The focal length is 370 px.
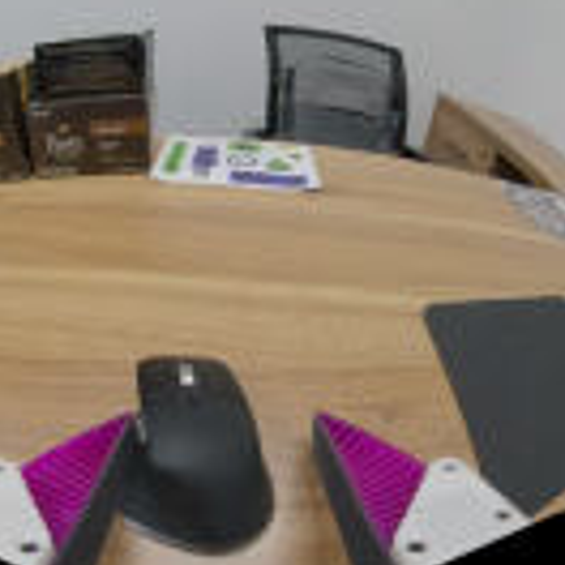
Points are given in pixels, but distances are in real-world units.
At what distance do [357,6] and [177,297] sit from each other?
1559 millimetres

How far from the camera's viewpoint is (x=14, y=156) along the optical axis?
1.133 feet

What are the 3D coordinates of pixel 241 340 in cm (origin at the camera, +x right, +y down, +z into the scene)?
(-2.8, 4.0, 26.0)

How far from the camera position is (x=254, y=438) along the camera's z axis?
16.9 centimetres

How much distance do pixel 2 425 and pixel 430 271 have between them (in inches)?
15.04

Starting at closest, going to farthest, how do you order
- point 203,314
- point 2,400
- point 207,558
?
point 207,558, point 2,400, point 203,314

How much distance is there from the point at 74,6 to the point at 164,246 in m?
1.53

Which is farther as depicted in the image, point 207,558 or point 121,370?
point 121,370

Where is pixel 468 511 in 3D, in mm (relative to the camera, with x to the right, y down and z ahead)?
(54, 61, 77)

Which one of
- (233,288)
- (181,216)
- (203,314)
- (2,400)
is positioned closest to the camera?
(2,400)

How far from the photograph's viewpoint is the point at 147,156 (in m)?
0.39

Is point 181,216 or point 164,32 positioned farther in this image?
point 164,32

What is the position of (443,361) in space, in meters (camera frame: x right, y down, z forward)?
(0.128, 0.061, 0.271)

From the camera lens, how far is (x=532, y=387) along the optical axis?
0.26 metres

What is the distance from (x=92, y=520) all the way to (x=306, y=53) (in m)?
1.06

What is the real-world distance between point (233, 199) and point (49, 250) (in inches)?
7.77

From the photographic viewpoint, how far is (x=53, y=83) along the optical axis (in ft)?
1.03

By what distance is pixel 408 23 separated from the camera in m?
1.28

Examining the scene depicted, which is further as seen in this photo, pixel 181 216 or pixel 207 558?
pixel 181 216

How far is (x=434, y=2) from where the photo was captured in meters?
1.20

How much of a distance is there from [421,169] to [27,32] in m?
1.69

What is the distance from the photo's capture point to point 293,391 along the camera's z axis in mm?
236

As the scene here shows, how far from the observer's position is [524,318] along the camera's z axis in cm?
32.5
